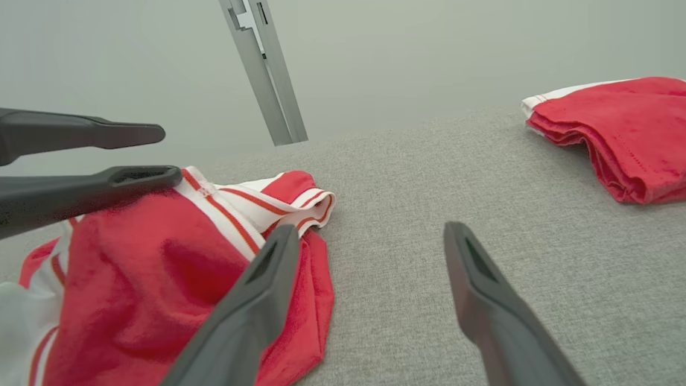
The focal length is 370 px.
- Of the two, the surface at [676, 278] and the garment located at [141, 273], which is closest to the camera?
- The garment located at [141, 273]
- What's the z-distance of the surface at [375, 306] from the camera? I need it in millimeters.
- 213 mm
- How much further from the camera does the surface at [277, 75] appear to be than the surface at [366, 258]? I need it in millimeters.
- 466 mm
